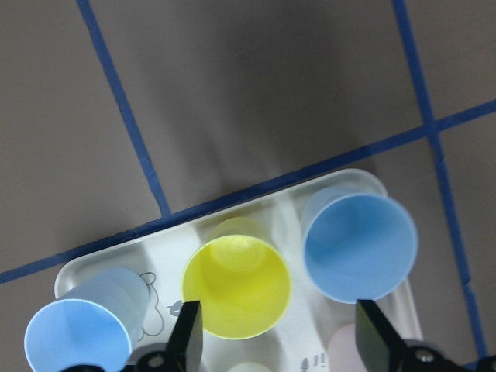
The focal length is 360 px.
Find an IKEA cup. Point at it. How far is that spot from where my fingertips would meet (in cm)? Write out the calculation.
Where the fingertips would meet: pixel (278, 316), depth ~ 16.0 cm
IKEA cup: pixel (360, 243), depth ~ 29.9 cm
Forward = object depth - fingertip depth = 29.9 - 16.0 = 13.9 cm
Right of the fingertips ~ 7.9 cm
Down from the fingertips ~ -1.1 cm
Straight-line distance = sqrt(forward**2 + right**2 + down**2) = sqrt(13.9**2 + 7.9**2 + (-1.1)**2) = 16.0 cm
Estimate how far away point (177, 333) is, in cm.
12.5
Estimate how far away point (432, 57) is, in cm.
29.9
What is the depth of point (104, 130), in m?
0.310
